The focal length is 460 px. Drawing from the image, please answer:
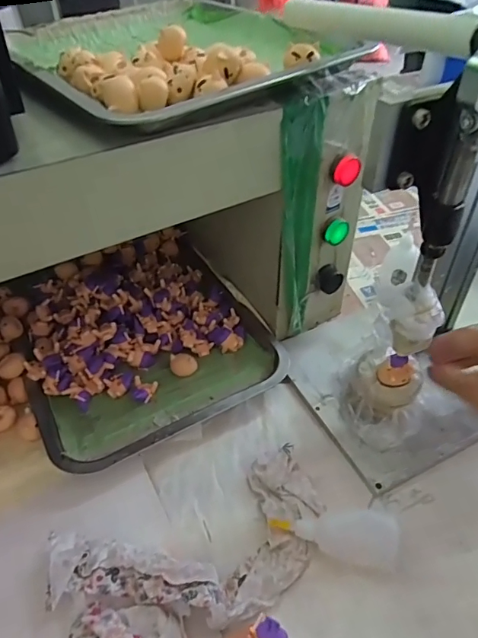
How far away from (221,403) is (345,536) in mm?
165

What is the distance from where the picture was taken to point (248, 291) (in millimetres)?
565

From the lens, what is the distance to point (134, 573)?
14.25 inches

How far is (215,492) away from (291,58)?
38.7cm

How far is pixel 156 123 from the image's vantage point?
322mm

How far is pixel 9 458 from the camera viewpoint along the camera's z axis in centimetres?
43.7

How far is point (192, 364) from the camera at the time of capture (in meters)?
0.502

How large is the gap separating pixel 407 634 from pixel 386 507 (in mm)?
97

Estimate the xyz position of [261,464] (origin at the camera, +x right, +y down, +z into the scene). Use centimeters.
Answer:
(2.1, 13.8, 43.4)

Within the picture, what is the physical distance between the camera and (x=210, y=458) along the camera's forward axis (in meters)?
0.447

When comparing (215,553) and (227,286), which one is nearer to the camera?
(215,553)

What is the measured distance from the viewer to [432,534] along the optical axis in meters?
0.395

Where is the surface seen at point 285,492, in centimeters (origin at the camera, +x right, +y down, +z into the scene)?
(4.3, 15.8, 41.9)

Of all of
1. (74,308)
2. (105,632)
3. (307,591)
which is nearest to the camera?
(105,632)

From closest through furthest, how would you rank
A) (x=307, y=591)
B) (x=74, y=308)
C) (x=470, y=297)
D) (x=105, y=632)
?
(x=105, y=632) < (x=307, y=591) < (x=74, y=308) < (x=470, y=297)

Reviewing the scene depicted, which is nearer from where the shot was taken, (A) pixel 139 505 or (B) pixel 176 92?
(B) pixel 176 92

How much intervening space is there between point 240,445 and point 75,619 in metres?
0.197

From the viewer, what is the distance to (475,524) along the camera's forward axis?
0.401 meters

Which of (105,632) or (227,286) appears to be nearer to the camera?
(105,632)

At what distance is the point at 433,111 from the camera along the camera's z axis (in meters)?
0.288

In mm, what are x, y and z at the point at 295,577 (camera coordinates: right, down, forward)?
(46, 209, 370)

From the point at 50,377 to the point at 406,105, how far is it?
40.4 centimetres

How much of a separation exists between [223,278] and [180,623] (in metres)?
0.376
